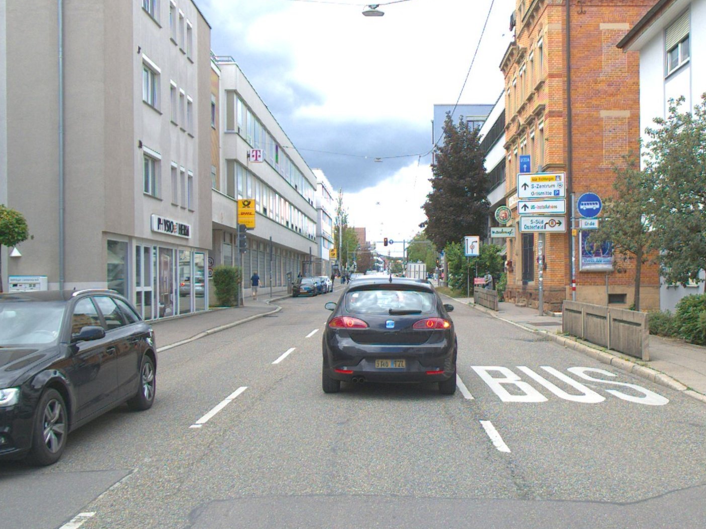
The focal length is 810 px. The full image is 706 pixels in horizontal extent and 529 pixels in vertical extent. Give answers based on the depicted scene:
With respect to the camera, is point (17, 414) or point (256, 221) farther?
point (256, 221)

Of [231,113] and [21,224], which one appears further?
[231,113]

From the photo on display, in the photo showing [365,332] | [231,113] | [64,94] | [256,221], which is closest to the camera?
[365,332]

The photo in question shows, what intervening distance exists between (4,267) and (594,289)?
19.7 m

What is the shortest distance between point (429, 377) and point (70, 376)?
12.8ft

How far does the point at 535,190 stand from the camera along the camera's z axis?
96.6ft

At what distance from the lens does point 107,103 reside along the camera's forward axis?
73.6 ft

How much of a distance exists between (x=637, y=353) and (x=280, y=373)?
246 inches

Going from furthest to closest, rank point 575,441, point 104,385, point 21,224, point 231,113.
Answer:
1. point 231,113
2. point 21,224
3. point 104,385
4. point 575,441

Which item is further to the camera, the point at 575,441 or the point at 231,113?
the point at 231,113

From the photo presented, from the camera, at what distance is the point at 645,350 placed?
1363 centimetres

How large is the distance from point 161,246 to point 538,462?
22.9 meters

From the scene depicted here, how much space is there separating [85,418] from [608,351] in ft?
34.2

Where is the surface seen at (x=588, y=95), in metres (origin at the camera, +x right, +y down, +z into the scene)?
(8.80, -6.03, 29.98)

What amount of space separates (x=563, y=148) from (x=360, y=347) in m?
22.1

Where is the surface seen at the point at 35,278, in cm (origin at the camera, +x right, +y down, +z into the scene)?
(-843, 34, 2232)

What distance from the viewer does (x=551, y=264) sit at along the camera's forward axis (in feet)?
98.2

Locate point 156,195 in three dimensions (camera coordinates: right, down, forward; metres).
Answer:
(-6.53, -2.20, 27.67)

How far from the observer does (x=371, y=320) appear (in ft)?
31.7

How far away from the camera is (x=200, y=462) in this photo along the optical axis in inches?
275

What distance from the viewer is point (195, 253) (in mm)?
32925

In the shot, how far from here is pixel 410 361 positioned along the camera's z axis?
9570 mm

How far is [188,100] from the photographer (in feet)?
104
